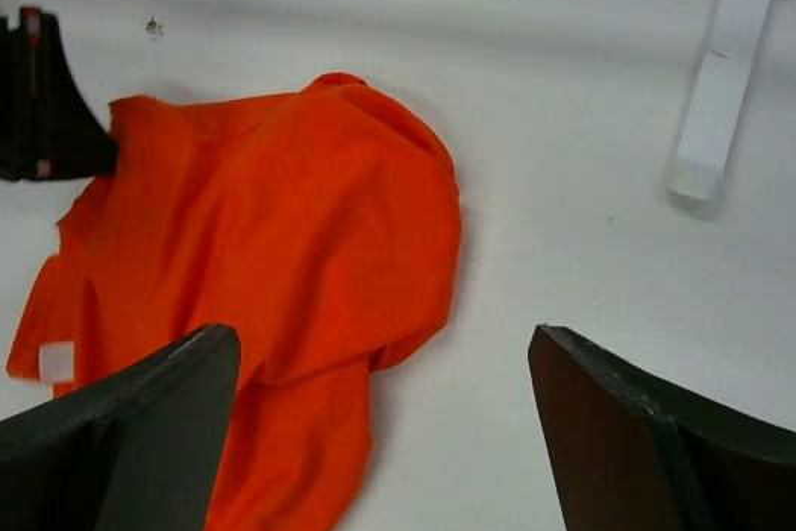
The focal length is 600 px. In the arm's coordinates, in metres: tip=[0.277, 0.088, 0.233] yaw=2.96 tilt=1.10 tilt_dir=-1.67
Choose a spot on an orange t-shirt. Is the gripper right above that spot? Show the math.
Orange t-shirt: at (293, 219)
Going straight down, the gripper lands at: (447, 375)
Offset right in the picture: about -0.090 m
Offset up in the picture: about 0.094 m
Picture right, in the arm's axes = (cos(yaw), sin(yaw)) = (cos(2.96), sin(2.96)) = (-0.984, 0.181)
Picture up, in the arm's axes = (-sin(yaw), cos(yaw)) = (-0.181, -0.984)
Move = offset right * picture right + offset up * picture up = -0.090 * (-0.984, 0.181) + 0.094 * (-0.181, -0.984) = (0.072, -0.109) m
Target = tip + move = (0.277, 0.088) + (0.072, -0.109) = (0.349, -0.021) m
Distance to move = sqrt(0.072^2 + (-0.109)^2) = 0.131 m
Lined up (within 0.02 m)? 0.131 >= 0.02, so no
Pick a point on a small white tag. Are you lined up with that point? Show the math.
Small white tag: at (55, 354)
Going straight down, the gripper lands at: (447, 375)
Offset right in the picture: about -0.255 m
Offset up in the picture: about 0.013 m
Picture right, in the arm's axes = (cos(yaw), sin(yaw)) = (cos(2.96), sin(2.96)) = (-0.984, 0.181)
Picture up, in the arm's axes = (-sin(yaw), cos(yaw)) = (-0.181, -0.984)
Move = offset right * picture right + offset up * picture up = -0.255 * (-0.984, 0.181) + 0.013 * (-0.181, -0.984) = (0.249, -0.059) m
Target = tip + move = (0.277, 0.088) + (0.249, -0.059) = (0.526, 0.029) m
Distance to move = sqrt(0.249^2 + (-0.059)^2) = 0.256 m
Lined up (within 0.02 m)? 0.256 >= 0.02, so no
